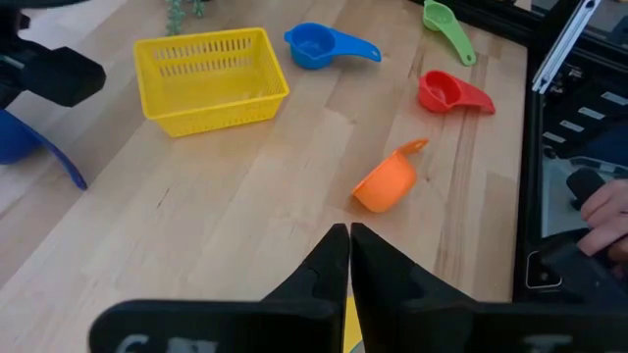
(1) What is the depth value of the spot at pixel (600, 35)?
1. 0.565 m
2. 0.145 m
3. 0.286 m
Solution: 1
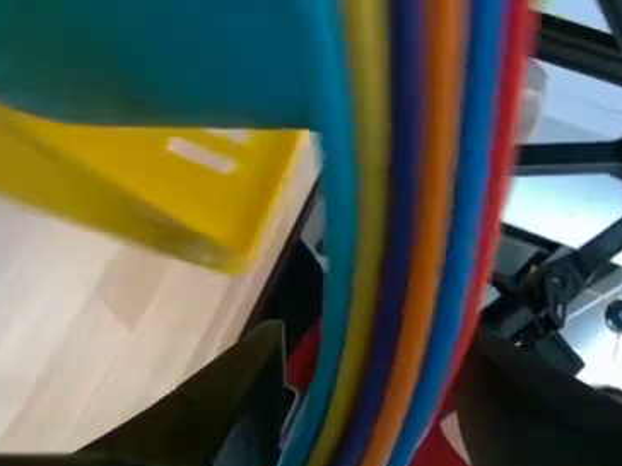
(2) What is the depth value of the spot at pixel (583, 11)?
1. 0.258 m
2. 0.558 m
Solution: 2
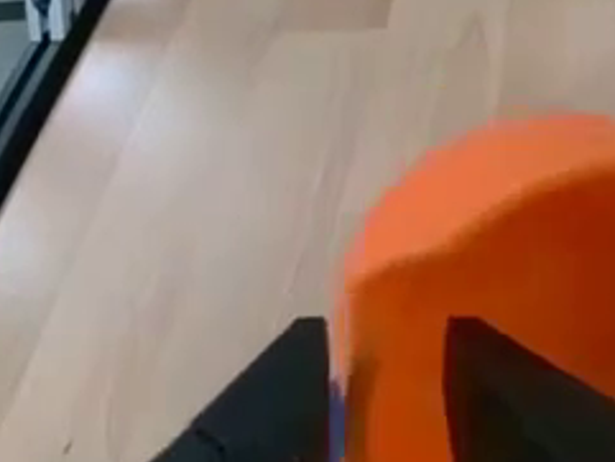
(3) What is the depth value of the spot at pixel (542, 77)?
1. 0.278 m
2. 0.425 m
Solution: 1
